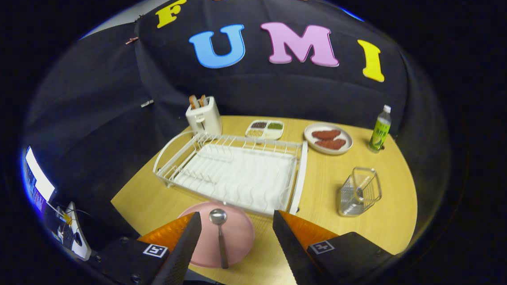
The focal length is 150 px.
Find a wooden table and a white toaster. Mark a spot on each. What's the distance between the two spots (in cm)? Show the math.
Wooden table: pixel (329, 220), depth ≈ 26.6 cm
White toaster: pixel (204, 116), depth ≈ 52.4 cm
Offset across the image ≈ 48.8 cm
Depth offset = 52.4 - 26.6 = 25.8 cm
Total distance = sqrt(offset across the image^2 + depth offset^2) = sqrt(48.8^2 + 25.8^2) = 55.2 cm
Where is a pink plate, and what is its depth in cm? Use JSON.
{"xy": [238, 240], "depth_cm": 27.0}
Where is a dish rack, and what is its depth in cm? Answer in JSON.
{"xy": [233, 171], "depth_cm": 44.2}
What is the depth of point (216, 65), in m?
0.613
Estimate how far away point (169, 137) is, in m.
1.038
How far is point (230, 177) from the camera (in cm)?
42.6
